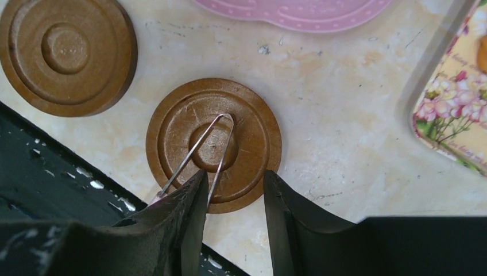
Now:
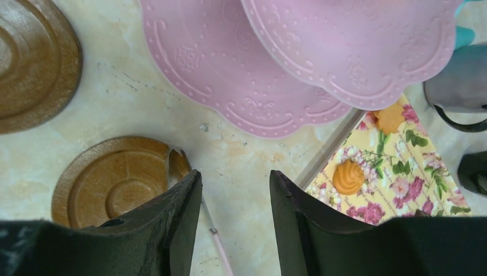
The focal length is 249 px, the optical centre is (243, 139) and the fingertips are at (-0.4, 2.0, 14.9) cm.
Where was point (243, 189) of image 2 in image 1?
[333, 109]
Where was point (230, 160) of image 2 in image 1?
[306, 78]
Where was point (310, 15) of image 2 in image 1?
out of view
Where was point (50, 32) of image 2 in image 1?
[100, 10]
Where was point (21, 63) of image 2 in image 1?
[92, 47]
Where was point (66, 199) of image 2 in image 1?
[157, 155]
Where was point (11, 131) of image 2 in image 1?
[104, 107]
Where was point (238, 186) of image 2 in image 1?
[326, 106]
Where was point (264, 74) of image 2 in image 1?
out of view
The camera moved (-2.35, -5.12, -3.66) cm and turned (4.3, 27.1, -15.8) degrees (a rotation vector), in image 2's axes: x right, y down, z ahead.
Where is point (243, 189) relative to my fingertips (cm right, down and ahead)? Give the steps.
In image 1: (333, 109)
Lens distortion: small
Corrected for the turn = (333, 109) rotated by (-4.3, -27.1, 15.8) degrees = (215, 137)
Disparity in y = 137 - 189 = -52 px
Pixels from centre = 137 - 139 = -2 px
Depth = (focal length · move down - pixels from centre · move ahead) / disparity = (249 · (-5.12) - (-2) · (-3.66)) / (-52) = (-1274.88 - 7.32) / (-52) = -1282.2 / (-52) = 24.7 cm
Right of the camera = (x - centre x) · depth / focal length = (243 - 243) · 24.7 / 249 = 0.0 cm
Down from the camera = (y - centre y) · depth / focal length = (189 - 139) · 24.7 / 249 = 5.0 cm
Offset = (right, down, depth) - fingertips = (0.0, 5.0, 24.7) - (-0.4, 2.0, 14.9) = (0.4, 3.0, 9.8) cm
Between the fingers? no
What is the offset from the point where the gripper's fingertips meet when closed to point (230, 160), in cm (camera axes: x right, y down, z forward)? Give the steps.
In image 1: (306, 78)
Lens distortion: small
Corrected for the turn = (306, 78) rotated by (-4.3, -27.1, 15.8) degrees = (199, 101)
Disparity in y = 101 - 160 = -59 px
Pixels from centre = 101 - 139 = -38 px
Depth = (focal length · move down - pixels from centre · move ahead) / disparity = (249 · (-5.12) - (-38) · (-3.66)) / (-59) = (-1274.88 - 139.08) / (-59) = -1413.96 / (-59) = 24.0 cm
Right of the camera = (x - centre x) · depth / focal length = (230 - 243) · 24.0 / 249 = -1.3 cm
Down from the camera = (y - centre y) · depth / focal length = (160 - 139) · 24.0 / 249 = 2.0 cm
Offset = (right, down, depth) - fingertips = (-1.3, 2.0, 24.0) - (-0.4, 2.0, 14.9) = (-0.9, 0.0, 9.1) cm
Between the fingers? no
